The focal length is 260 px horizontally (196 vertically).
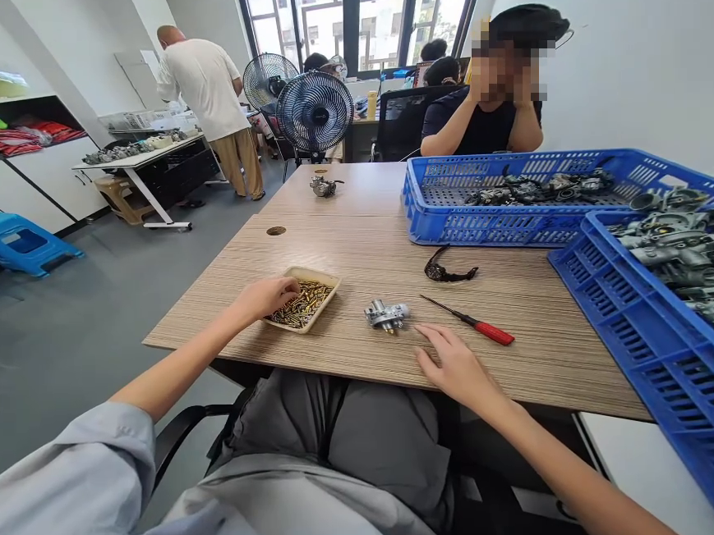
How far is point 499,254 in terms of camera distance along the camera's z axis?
2.305ft

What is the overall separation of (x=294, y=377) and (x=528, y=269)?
59.6cm

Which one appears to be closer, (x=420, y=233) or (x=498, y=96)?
(x=420, y=233)

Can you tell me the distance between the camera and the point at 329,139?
5.147 ft

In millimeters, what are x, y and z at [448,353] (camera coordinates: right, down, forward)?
(125, 161, 393)

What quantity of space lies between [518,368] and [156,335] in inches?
24.96

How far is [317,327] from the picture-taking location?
478 mm

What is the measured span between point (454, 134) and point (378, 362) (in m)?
1.132

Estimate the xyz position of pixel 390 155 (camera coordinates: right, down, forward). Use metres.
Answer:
(0.215, -1.022, 1.883)

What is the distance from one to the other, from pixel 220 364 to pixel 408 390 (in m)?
0.648

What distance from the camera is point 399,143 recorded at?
1.850 meters

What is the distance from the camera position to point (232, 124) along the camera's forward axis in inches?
69.01

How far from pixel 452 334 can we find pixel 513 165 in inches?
30.01

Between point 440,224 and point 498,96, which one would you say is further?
point 498,96

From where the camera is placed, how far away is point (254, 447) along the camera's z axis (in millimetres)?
442

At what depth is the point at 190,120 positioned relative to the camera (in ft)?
6.743

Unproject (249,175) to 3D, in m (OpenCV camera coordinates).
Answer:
(-0.997, -1.122, 2.267)

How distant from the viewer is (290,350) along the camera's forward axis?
43.8cm

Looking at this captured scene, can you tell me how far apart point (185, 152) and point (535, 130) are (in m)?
2.839

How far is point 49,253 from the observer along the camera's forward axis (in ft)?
5.442
